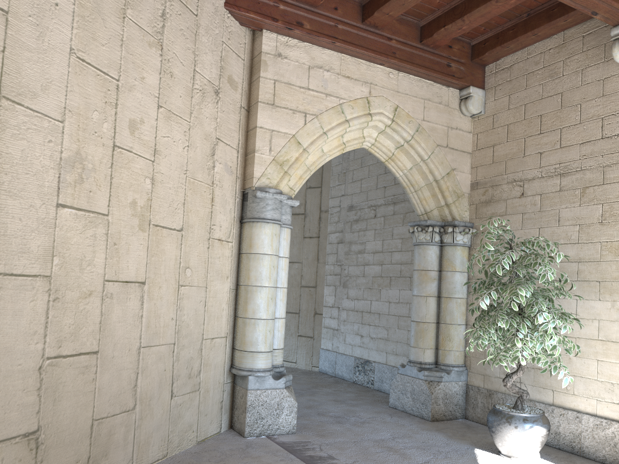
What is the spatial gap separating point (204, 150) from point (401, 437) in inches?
98.4

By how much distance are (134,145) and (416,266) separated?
2.86 m

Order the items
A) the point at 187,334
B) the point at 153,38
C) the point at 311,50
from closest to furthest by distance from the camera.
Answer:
the point at 153,38 → the point at 187,334 → the point at 311,50

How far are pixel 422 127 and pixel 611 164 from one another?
4.99 feet

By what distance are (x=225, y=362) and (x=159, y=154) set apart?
1.58 meters

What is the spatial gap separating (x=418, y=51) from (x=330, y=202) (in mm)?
2857

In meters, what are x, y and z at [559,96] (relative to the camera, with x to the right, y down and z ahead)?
(1.93, -1.24, 4.14)

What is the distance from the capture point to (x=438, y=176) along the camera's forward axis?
4.70m

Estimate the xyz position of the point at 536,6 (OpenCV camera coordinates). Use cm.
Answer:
(175, -193, 414)

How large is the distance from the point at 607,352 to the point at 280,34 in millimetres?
3239

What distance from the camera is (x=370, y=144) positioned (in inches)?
181

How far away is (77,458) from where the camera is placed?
2503 mm

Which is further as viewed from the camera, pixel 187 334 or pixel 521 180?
pixel 521 180

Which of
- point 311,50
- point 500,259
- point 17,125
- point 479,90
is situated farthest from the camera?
point 479,90

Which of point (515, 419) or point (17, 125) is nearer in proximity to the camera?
point (17, 125)

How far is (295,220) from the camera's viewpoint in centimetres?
738

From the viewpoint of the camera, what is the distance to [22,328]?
2.19m

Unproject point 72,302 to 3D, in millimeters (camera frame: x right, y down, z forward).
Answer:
(-1081, 208, 2446)

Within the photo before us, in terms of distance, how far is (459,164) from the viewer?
15.8ft

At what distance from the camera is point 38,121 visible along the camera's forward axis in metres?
2.23

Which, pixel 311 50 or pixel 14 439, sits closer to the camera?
pixel 14 439

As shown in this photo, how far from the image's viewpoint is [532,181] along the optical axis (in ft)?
14.1

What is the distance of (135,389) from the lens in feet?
9.49
